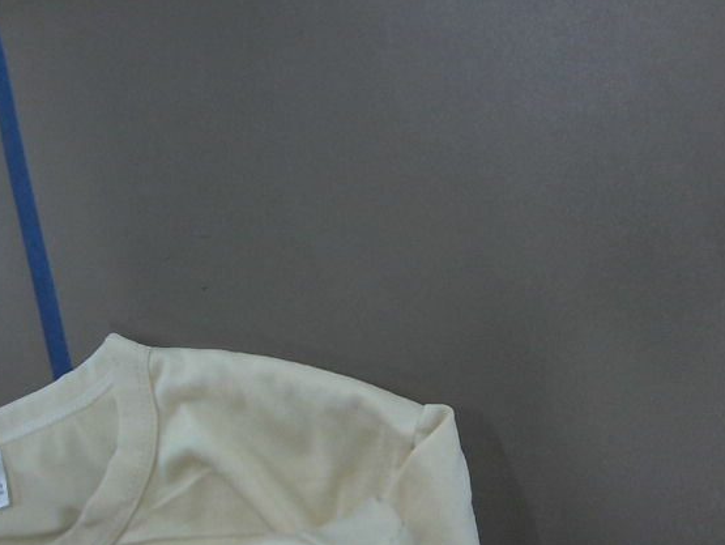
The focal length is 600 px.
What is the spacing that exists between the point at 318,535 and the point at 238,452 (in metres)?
0.05

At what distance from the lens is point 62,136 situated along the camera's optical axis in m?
0.27

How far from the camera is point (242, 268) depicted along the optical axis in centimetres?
24.5

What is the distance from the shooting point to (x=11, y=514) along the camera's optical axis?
25.8 centimetres

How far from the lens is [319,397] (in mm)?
224

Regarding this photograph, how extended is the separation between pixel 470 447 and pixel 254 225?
12.1 cm

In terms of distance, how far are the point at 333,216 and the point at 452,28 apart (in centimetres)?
8.4

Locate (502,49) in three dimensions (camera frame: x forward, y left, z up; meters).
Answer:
(0.227, -0.052, 0.083)

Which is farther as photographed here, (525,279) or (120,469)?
(120,469)

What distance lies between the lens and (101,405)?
0.25 meters

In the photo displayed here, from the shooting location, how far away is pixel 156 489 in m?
0.24

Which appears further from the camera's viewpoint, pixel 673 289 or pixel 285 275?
pixel 285 275

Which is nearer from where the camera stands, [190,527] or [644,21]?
[644,21]

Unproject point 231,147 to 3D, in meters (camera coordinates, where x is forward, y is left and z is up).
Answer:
(0.250, 0.054, 0.052)

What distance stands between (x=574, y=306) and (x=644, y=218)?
3.9 cm

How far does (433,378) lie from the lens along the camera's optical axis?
0.22 m

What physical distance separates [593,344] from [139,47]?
0.22 meters

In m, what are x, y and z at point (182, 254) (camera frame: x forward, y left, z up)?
(0.252, 0.075, 0.008)

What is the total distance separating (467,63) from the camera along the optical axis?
0.23 m

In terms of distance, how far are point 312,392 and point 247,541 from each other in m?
0.06

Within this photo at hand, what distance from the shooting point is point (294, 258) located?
0.788 feet
